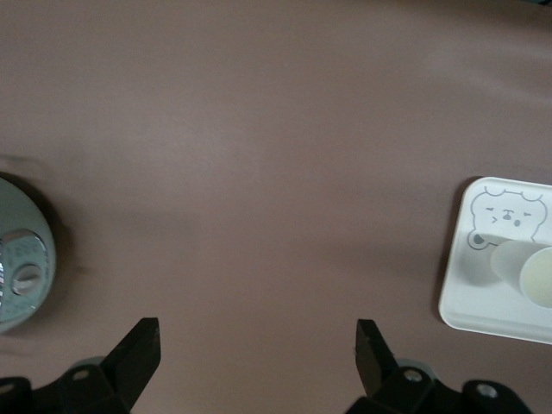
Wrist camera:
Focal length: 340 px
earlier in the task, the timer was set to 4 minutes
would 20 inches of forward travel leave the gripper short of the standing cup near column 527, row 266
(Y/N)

N

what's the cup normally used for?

it's for holding drinks.

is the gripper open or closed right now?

it's open

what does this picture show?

a brownish surface seen from above, with a white cup on a tray with a cartoon animal face on the right, part of a pale rounded appliance with a knob on the left, and black gripper jaws at the bottom.

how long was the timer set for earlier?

4 minutes

